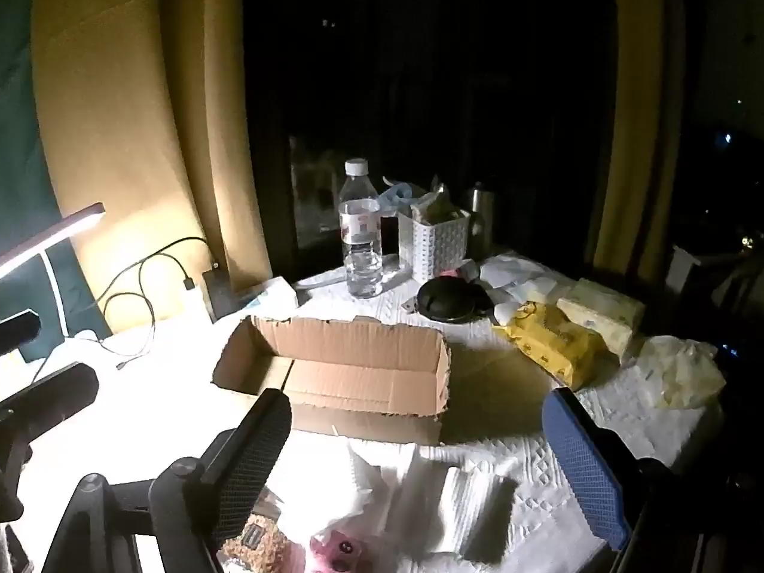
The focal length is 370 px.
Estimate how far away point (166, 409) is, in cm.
37.6
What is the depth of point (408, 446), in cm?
34.4
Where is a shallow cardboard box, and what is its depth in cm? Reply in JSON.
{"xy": [366, 377], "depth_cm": 45.4}
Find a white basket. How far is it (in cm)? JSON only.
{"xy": [433, 251], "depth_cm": 60.9}
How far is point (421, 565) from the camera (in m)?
0.26
